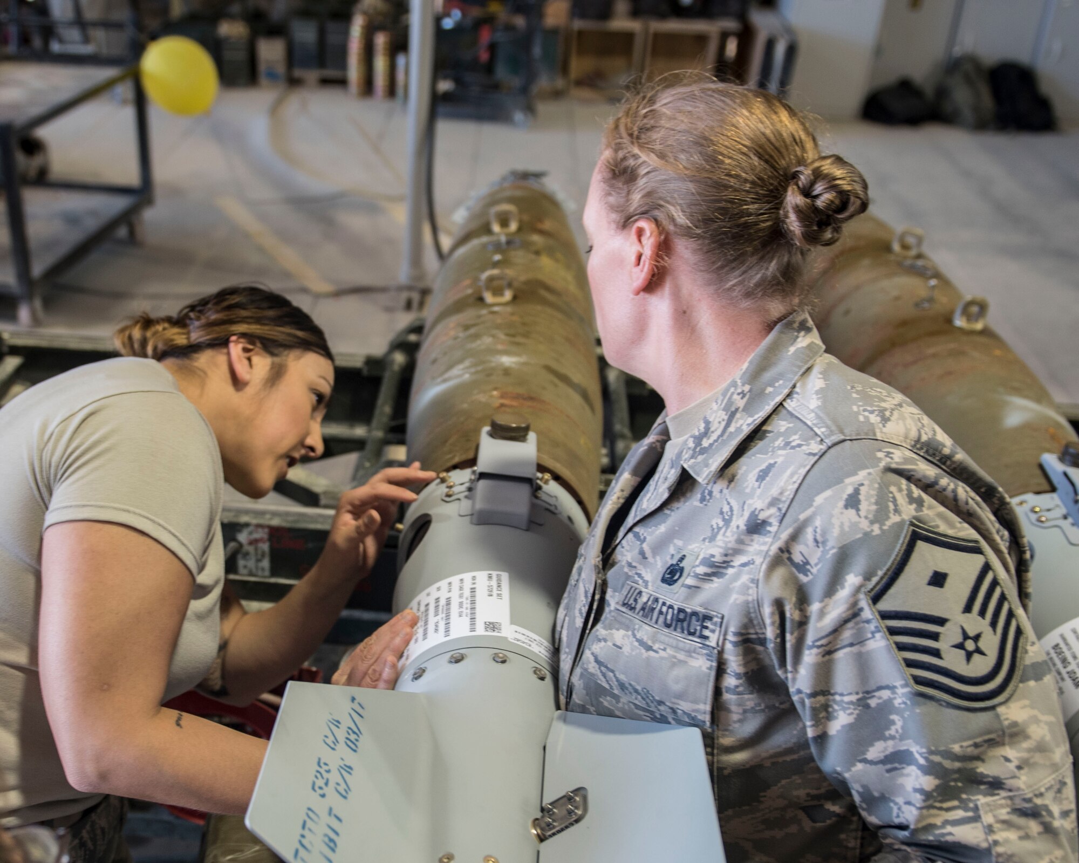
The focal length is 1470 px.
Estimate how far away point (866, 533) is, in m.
2.054
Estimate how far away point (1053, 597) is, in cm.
246.0
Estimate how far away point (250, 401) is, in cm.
244.5
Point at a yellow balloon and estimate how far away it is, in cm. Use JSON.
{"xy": [179, 74], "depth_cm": 469.4}
